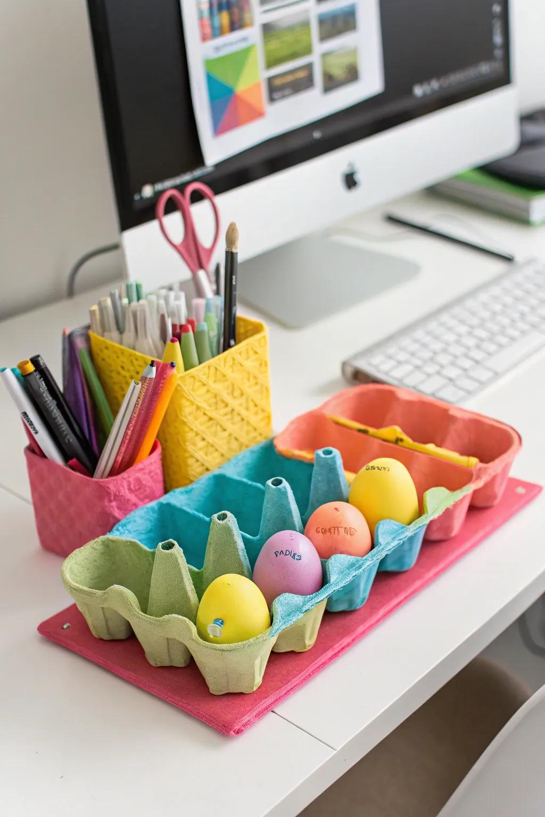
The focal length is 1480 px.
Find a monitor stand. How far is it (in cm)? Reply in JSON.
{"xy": [318, 280], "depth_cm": 115.4}
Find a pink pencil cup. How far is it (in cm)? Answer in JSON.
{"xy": [87, 498], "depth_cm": 82.0}
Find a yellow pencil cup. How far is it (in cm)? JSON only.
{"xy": [200, 401], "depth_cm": 85.7}
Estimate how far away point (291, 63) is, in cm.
102.6
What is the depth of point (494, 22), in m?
1.187
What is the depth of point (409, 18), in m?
1.102
